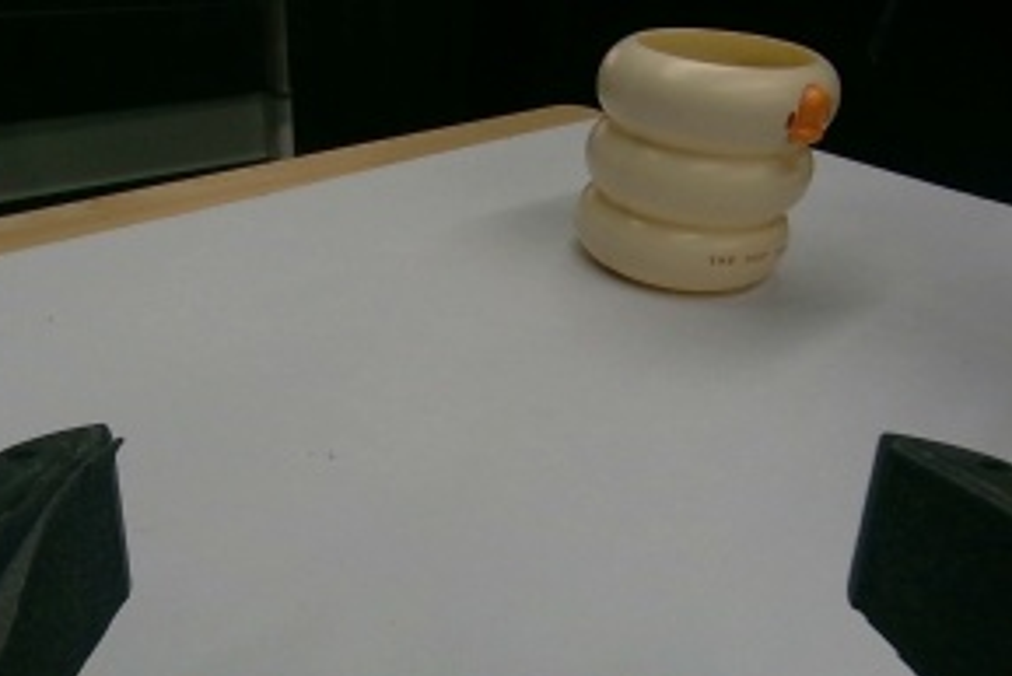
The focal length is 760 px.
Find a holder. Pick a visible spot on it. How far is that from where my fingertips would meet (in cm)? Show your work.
Where the fingertips would meet: at (475, 471), depth: about 11.4 cm
Holder: at (698, 159), depth: about 32.0 cm
Ahead = object depth - fingertip depth = 32.0 - 11.4 = 20.6 cm
Right of the fingertips: about 11.2 cm
Down from the fingertips: about -11.8 cm
Straight-line distance = sqrt(ahead^2 + right^2 + down^2) = sqrt(20.6^2 + 11.2^2 + (-11.8)^2) = 26.2 cm
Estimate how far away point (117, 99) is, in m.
1.579
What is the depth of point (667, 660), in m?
0.197
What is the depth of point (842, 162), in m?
0.531
